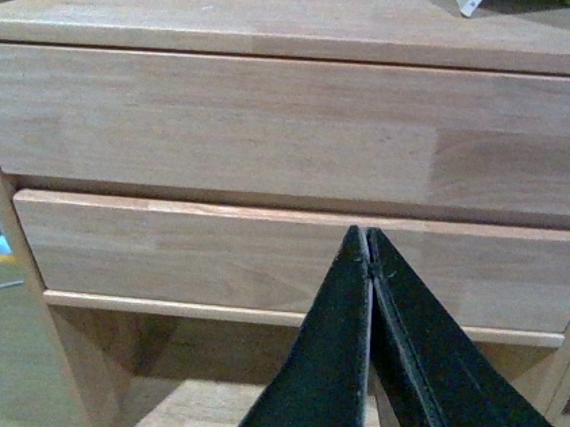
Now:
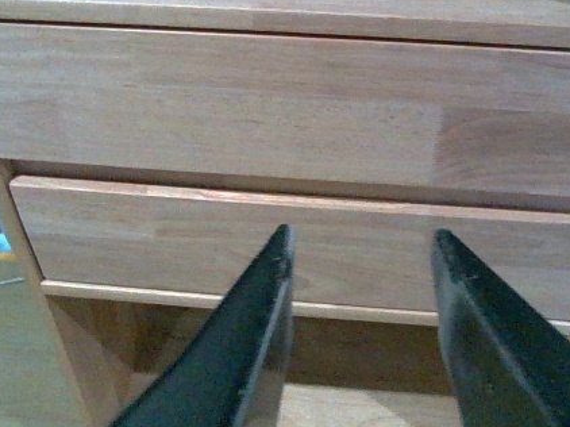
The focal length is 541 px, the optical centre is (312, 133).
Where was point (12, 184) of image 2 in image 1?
[16, 198]
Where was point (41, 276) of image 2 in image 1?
[43, 286]
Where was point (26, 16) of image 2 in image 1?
[31, 38]
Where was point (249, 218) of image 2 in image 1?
[247, 232]
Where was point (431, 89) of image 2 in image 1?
[426, 112]
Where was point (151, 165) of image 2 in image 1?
[153, 181]
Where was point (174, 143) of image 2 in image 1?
[175, 161]
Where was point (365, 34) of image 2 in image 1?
[362, 58]
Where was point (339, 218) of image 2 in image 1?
[336, 233]
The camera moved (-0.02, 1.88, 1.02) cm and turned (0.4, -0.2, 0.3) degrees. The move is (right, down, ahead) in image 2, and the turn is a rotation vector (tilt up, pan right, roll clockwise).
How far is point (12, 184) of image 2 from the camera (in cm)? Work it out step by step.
Match in image 1: (16, 198)
Lens distortion: small
Without the rotation = (16, 198) rotated by (-0.4, 0.2, -0.3) degrees = (19, 203)
Shift in y = 203 - 184 = 19 px
Pixels from centre = 203 - 133 = 70 px
Depth = (focal length * move down - pixels from centre * move ahead) / shift = (541 * 1.88 - 70 * 1.02) / 19 = (1017.08 - 71.4) / 19 = 945.68 / 19 = 49.8 cm
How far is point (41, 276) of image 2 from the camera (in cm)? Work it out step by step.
Match in image 1: (43, 286)
Lens distortion: small
Without the rotation = (43, 286) rotated by (-0.4, 0.2, -0.3) degrees = (46, 291)
Shift in y = 291 - 276 = 15 px
Pixels from centre = 291 - 133 = 158 px
Depth = (focal length * move down - pixels from centre * move ahead) / shift = (541 * 1.88 - 158 * 1.02) / 15 = (1017.08 - 161.16) / 15 = 855.92 / 15 = 57.1 cm
